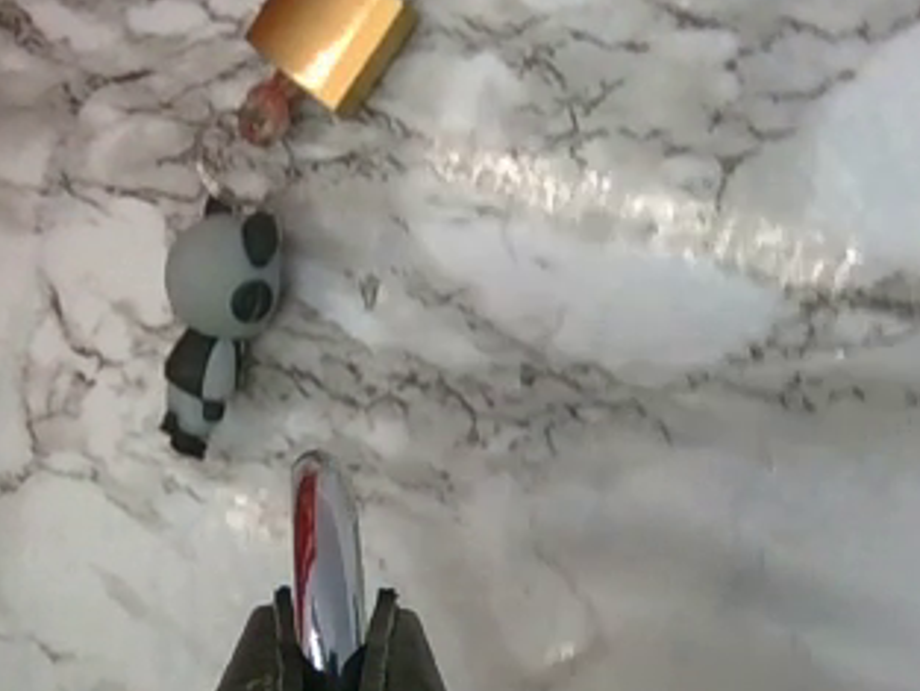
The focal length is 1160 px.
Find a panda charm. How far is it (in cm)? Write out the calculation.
Pixel: (227, 257)
Edges: (220, 419), (224, 204)
Span in pixels = √((224 - 220)² + (419 - 204)²) = 215 px
Real span ≈ 4.6 cm
Distance = focal length · real span / span in pixels = 1160 · 4.6 / 215 = 24.8 cm
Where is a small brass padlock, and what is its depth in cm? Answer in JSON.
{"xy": [333, 27], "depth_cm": 23.6}
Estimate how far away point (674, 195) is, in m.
0.217
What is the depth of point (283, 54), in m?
0.241
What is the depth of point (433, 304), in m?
0.243
